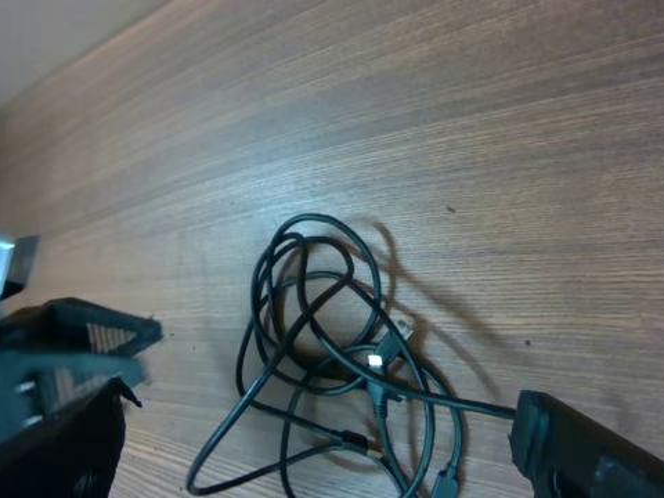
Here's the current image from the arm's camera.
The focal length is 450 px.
Of the surface at column 504, row 374 and the surface at column 345, row 327, which lies nearer to the camera?
The surface at column 504, row 374.
Range to the surface at column 213, row 42 in inches? A rough figure will do.
19 in.
Distance from the surface at column 345, row 327 to the surface at column 504, row 374 in inches? A rough figure will do.
5 in.
Taking 20 in as the threshold, is the surface at column 653, row 353 beyond it from the camera?
No.
Q: distance between the surface at column 213, row 42 and the surface at column 649, row 79 in inches? A rough figure will do.
16 in.
Estimate the distance between the camera and the surface at column 137, row 24. Give it in inches. A rough figure will do.
22 in.
